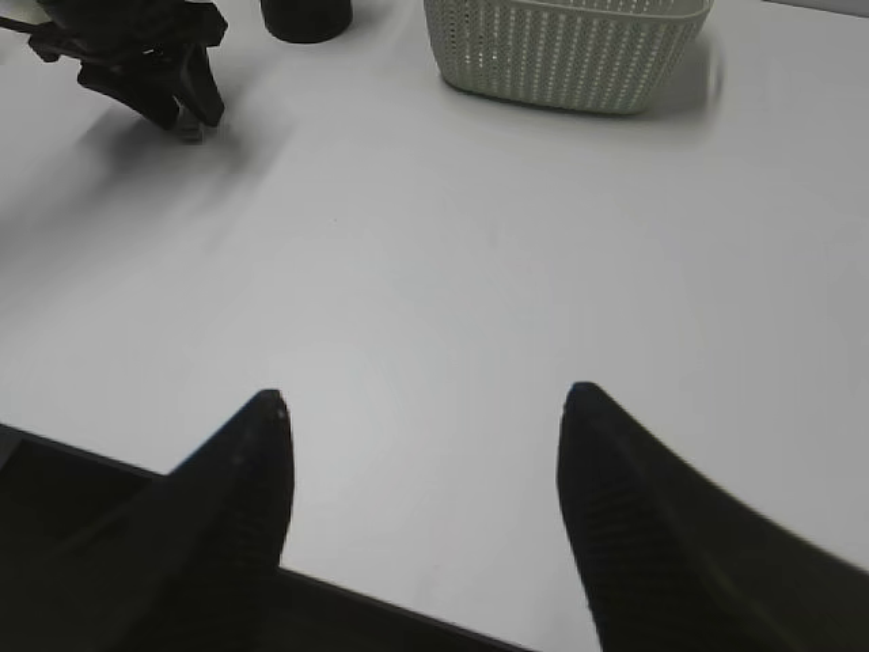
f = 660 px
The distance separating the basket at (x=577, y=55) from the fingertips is 41cm.
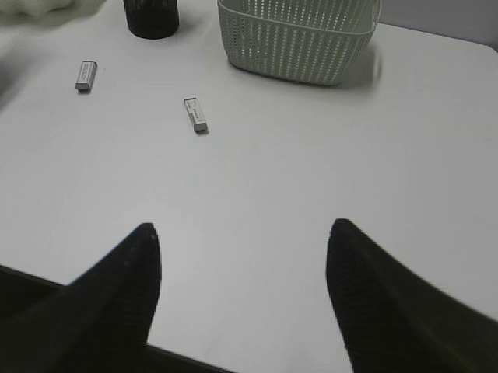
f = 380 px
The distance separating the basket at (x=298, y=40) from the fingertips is 40cm.
